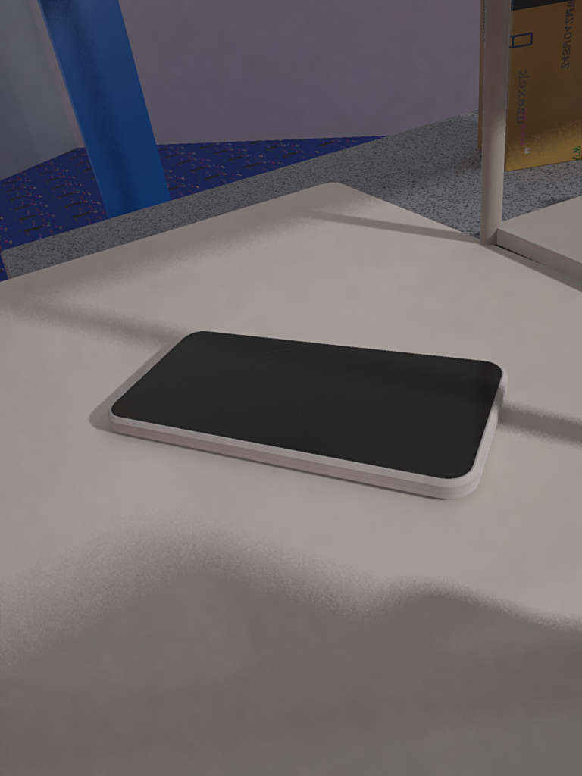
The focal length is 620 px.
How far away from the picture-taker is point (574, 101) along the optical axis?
1.368 ft

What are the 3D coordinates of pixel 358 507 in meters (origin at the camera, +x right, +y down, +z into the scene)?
(0.021, 0.038, 0.196)

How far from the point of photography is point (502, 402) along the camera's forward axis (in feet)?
0.73

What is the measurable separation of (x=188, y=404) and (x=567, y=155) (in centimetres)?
34.9

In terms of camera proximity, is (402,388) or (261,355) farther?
(261,355)

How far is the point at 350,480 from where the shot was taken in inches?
8.12

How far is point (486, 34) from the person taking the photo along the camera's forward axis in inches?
11.30

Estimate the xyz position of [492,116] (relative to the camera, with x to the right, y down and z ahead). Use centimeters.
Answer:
(9.9, -13.3, 30.4)

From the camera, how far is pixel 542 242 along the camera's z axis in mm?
313

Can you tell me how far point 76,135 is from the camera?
160.29 inches

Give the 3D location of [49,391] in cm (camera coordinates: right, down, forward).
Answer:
(-11.1, 0.2, 28.3)

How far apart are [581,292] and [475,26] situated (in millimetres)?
2958

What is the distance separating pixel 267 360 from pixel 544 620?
14.7cm

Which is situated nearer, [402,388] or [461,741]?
[461,741]

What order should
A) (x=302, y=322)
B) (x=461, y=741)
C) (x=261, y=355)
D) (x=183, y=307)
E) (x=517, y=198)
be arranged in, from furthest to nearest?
(x=517, y=198) > (x=183, y=307) > (x=302, y=322) > (x=261, y=355) > (x=461, y=741)

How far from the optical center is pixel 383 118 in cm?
312.0

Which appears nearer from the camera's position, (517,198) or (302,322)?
(302,322)

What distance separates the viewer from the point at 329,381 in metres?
0.24

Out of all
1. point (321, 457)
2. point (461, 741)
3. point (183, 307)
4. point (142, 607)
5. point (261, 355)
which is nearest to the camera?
point (461, 741)

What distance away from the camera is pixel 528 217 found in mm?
341

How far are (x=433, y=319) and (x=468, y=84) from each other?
3.01 m

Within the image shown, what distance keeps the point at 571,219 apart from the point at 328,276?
0.435ft

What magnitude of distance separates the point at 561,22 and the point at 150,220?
0.31 m
